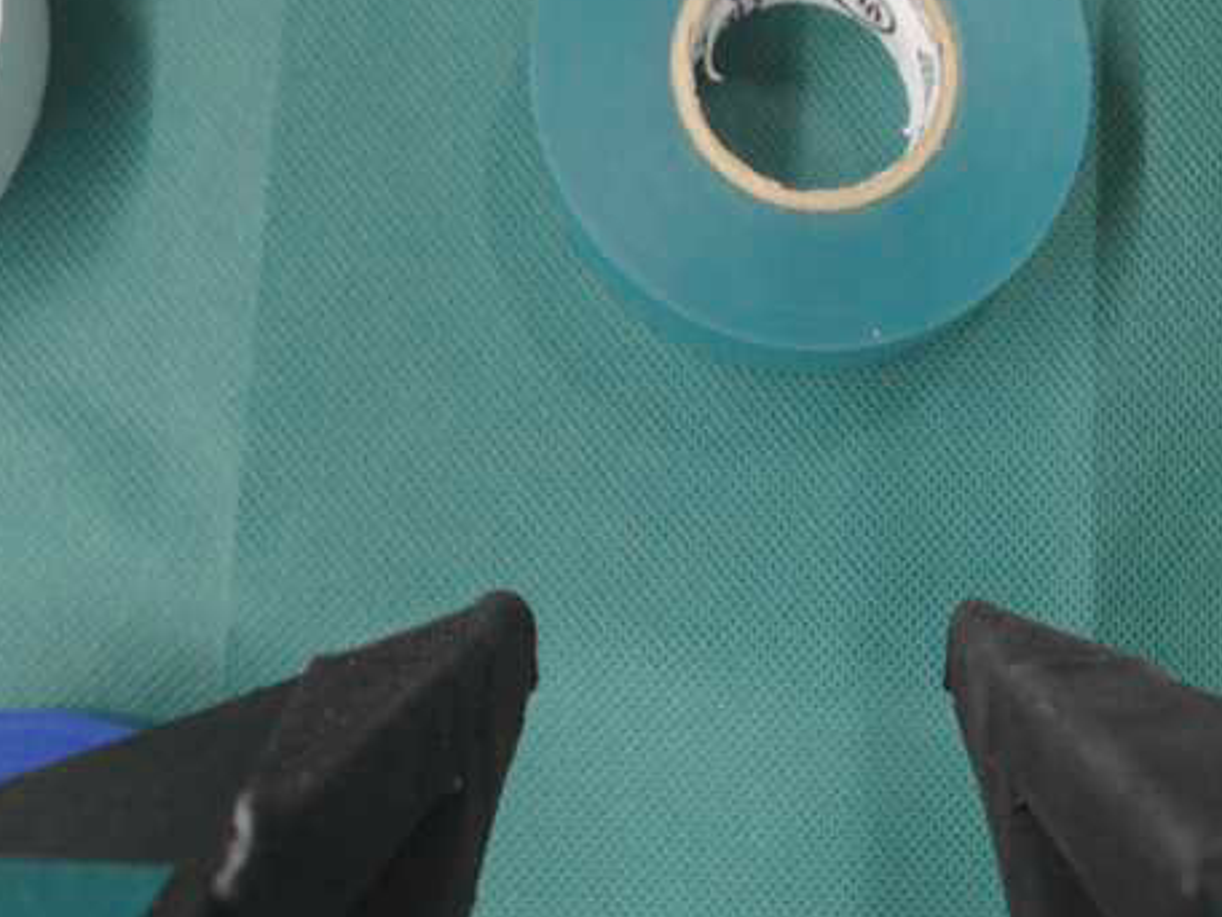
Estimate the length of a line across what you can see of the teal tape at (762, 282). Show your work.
Physical span ≈ 7.0 cm
Edges: (542, 142), (1086, 142)
Span in the image = 1086 − 542 = 544 px
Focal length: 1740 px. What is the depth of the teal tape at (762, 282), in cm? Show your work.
Depth = focal length × physical span ÷ span in the image = 1740 × 7.0 ÷ 544 = 22.4 cm
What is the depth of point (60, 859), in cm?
8.7
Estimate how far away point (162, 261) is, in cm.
22.8
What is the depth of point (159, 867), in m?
0.087
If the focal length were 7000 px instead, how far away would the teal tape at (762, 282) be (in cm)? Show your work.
Depth = focal length × physical span ÷ span in the image = 7000 × 7.0 ÷ 544 = 90.1 cm
